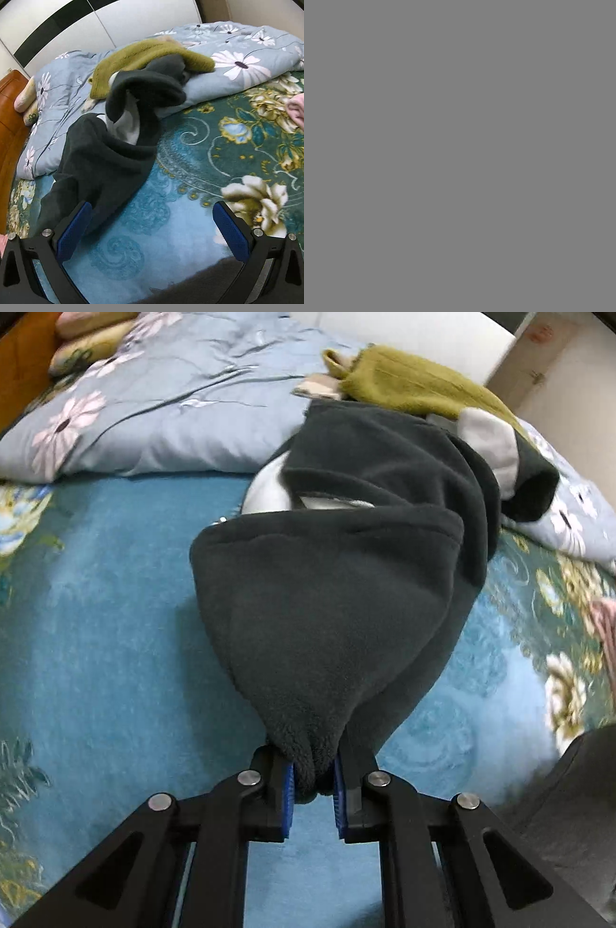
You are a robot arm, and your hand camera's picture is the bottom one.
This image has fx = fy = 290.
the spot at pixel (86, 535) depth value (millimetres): 241
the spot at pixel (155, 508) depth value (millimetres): 270
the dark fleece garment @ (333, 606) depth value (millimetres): 130
